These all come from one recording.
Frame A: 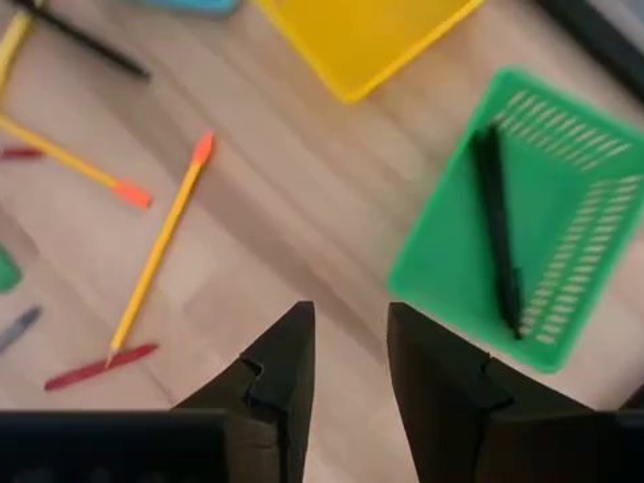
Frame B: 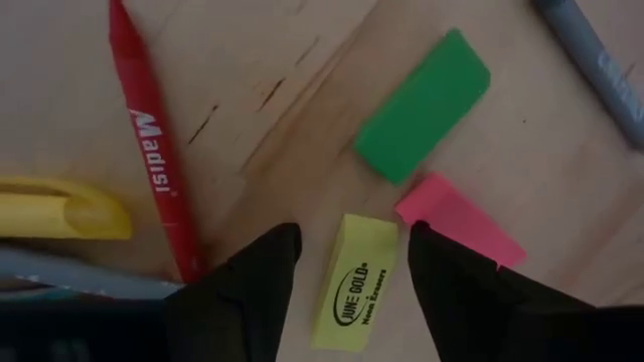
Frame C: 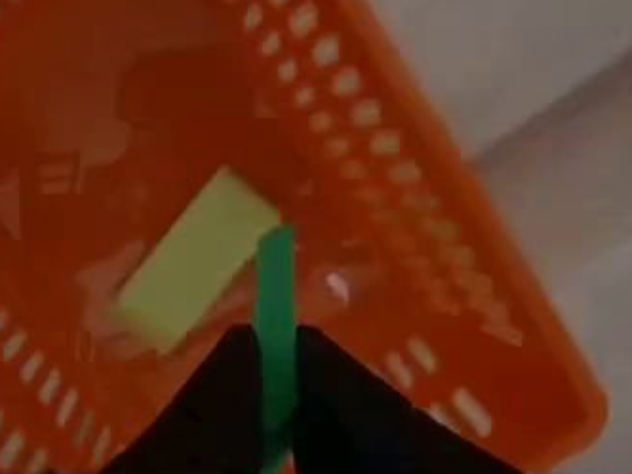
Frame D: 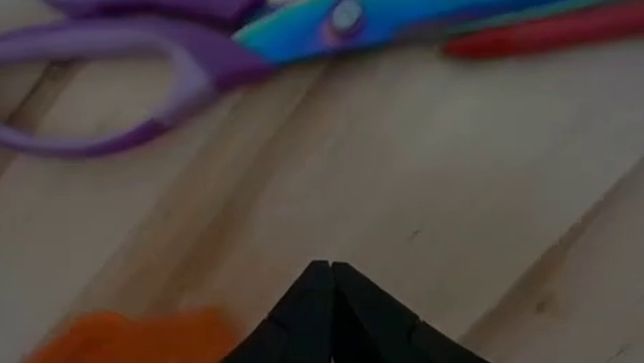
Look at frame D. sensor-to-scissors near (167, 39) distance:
12 centimetres
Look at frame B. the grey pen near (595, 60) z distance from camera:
9 centimetres
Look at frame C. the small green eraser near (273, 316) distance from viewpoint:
10 centimetres
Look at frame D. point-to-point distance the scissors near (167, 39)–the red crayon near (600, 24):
11 centimetres
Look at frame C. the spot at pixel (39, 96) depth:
14 centimetres
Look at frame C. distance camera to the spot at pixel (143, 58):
14 centimetres
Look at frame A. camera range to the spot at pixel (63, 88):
33 centimetres
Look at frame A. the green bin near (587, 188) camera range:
31 centimetres
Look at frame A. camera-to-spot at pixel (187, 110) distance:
32 centimetres
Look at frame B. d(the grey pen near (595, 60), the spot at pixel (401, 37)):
6 centimetres
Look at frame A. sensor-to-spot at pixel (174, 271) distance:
32 centimetres
